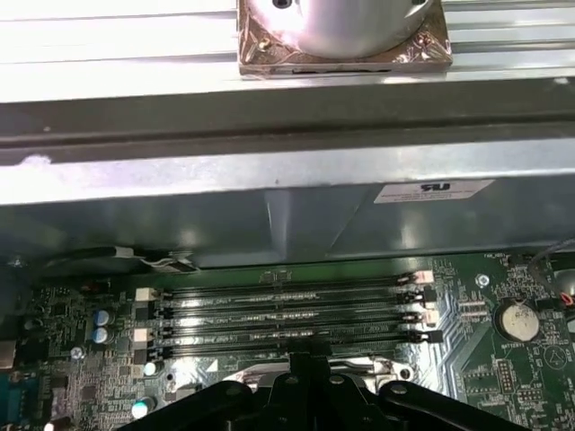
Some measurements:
The case walls at (269, 215) sits 5.0 in from the camera.
Measured point to point, the case walls at (269, 215) and point (119, 361) are 5.3 in apart.
Checking point (34, 396) against point (179, 192), the one with less depth is point (179, 192).
Relative to the camera, point (502, 178) sits at a depth of 2.5 in.
Seen from the camera, point (544, 394) lies at a depth of 7.5 in.
The range from the camera to point (106, 394) is 7.5 in.
From where the picture was taken, point (119, 361) is about 7.6 in away.
The distance from point (502, 178) to point (34, 396) is 9.3 in.
